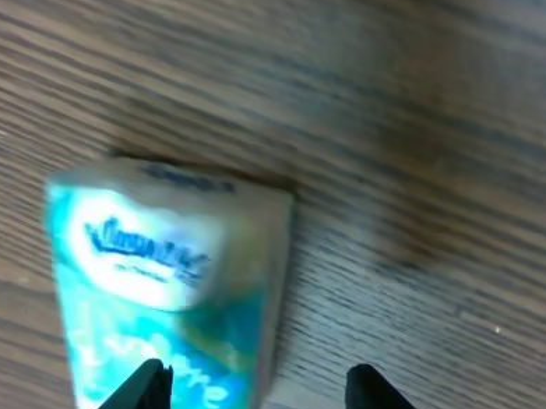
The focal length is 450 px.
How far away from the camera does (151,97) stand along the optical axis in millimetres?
112

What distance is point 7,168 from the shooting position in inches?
5.23

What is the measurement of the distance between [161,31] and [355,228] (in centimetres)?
6.5

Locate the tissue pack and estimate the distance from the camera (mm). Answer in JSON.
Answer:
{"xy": [171, 306], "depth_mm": 98}

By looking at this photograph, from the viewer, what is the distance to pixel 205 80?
0.11m

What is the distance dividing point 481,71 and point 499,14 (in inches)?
0.41

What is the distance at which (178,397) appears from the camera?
107 millimetres

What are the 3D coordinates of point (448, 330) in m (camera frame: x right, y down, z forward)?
(0.045, 0.032, 0.113)

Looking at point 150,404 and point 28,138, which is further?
point 28,138

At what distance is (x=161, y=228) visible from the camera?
9.5 centimetres

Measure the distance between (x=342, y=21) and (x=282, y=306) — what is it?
7.3 centimetres

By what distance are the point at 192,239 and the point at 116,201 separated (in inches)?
0.74

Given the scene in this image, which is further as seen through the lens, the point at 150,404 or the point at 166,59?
the point at 166,59

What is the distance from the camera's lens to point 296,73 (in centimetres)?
10.0

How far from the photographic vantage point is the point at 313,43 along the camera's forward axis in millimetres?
97

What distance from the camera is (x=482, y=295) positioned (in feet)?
0.35

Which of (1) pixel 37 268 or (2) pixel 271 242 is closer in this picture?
(2) pixel 271 242

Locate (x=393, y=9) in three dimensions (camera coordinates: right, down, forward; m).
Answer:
(0.024, -0.038, 0.090)
